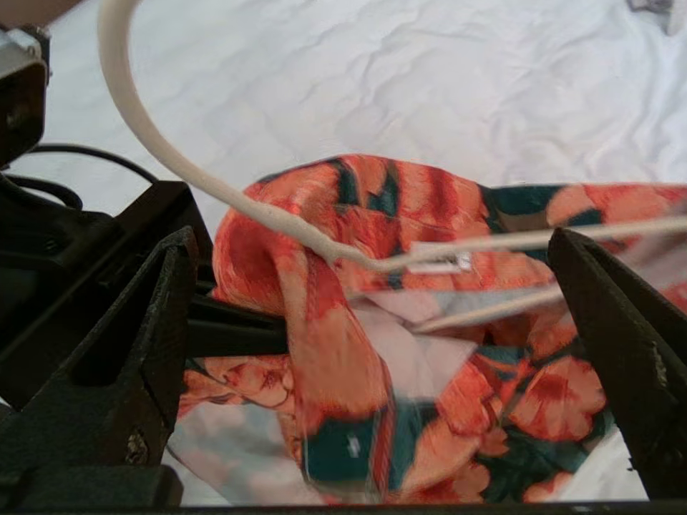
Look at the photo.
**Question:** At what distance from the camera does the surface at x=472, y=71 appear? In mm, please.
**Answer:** approximately 602 millimeters

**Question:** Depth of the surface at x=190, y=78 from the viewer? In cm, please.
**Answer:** approximately 65.3 centimeters

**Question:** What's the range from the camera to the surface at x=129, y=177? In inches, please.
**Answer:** approximately 24.1 inches

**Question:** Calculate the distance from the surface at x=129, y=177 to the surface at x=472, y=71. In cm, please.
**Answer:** approximately 47.4 centimeters

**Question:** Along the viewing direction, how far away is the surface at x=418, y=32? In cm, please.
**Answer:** approximately 63.4 centimeters

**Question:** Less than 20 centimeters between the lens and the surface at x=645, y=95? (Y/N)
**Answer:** N

